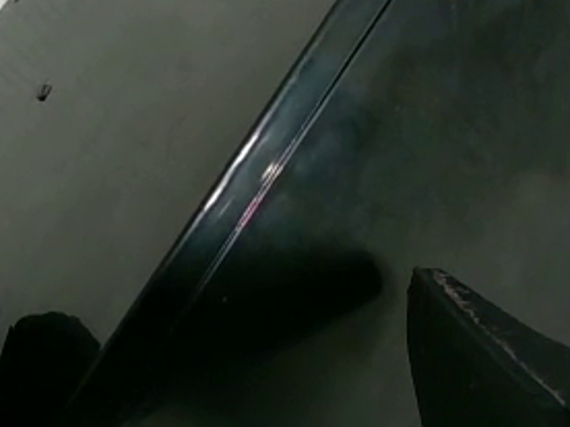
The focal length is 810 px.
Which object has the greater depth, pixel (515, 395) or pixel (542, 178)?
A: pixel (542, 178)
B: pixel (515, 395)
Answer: A
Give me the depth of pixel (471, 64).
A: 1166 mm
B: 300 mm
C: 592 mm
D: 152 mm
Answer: D
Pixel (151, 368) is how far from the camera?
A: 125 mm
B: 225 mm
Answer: A
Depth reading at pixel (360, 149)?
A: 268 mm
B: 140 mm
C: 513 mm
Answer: B
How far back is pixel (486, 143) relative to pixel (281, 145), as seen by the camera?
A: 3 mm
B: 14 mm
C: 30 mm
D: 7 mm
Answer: C
